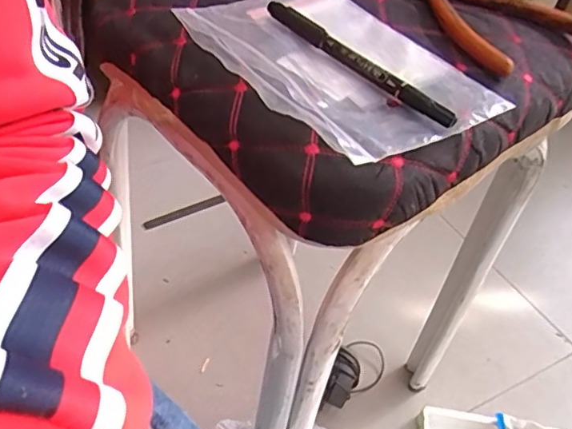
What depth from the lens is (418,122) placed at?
29.3 cm

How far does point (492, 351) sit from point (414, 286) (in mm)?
135

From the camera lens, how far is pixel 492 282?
857mm

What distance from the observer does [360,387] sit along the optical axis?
691mm

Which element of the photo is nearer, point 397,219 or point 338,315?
point 397,219

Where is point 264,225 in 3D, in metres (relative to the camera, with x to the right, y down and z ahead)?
(-0.012, 0.006, 0.318)

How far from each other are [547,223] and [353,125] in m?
0.764

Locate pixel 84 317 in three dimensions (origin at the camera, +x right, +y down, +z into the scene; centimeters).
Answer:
(-6.5, 3.3, 17.7)

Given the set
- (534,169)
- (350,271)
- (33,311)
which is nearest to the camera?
(33,311)

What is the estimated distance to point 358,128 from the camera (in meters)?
0.275

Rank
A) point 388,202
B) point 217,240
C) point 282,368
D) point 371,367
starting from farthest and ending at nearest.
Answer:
point 217,240, point 371,367, point 282,368, point 388,202

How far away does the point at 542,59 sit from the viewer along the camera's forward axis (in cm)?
36.3

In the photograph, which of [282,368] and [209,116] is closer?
[209,116]

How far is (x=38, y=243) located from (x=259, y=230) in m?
0.144

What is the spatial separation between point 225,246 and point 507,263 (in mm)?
423

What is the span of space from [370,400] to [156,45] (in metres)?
0.511

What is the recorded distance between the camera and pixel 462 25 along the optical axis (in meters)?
0.350

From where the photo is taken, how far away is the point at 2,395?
0.128 meters

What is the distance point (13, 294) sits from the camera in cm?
16.3

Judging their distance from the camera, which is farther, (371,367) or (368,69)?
(371,367)

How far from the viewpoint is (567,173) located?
106.5cm

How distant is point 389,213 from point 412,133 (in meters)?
0.042

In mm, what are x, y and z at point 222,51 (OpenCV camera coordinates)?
(-35, -91, 311)
